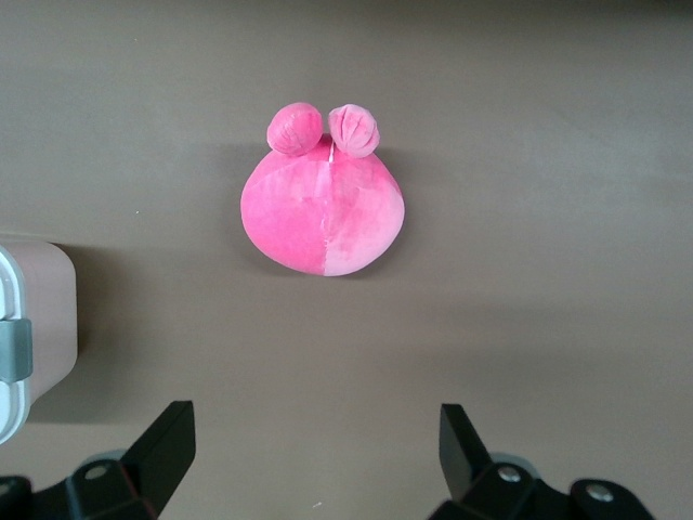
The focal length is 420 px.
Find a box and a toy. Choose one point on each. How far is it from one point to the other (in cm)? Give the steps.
Box: pixel (34, 325), depth ≈ 45.7 cm
Toy: pixel (325, 206), depth ≈ 43.0 cm
Difference in the image plane ≈ 34.7 cm
Depth difference = 45.7 - 43.0 = 2.7 cm
Total distance = √(difference in the image plane² + depth difference²) = √(34.7² + 2.7²) = 34.8 cm
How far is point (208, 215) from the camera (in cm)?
56.2
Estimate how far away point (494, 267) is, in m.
0.584
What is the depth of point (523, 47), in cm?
54.5
